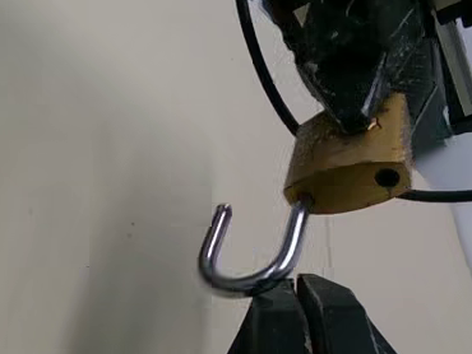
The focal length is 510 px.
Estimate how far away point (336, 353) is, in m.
0.068
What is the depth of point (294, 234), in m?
0.107
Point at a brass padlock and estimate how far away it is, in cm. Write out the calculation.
Position in the image: (345, 171)
Opposite edges: (287, 175), (410, 142)
Apparent size = √((410 - 287)² + (175 - 142)²) = 127 px
Actual size ≈ 2.9 cm
Depth = focal length · actual size / apparent size = 510 · 2.9 / 127 = 11.6 cm
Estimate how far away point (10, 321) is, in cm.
20.7
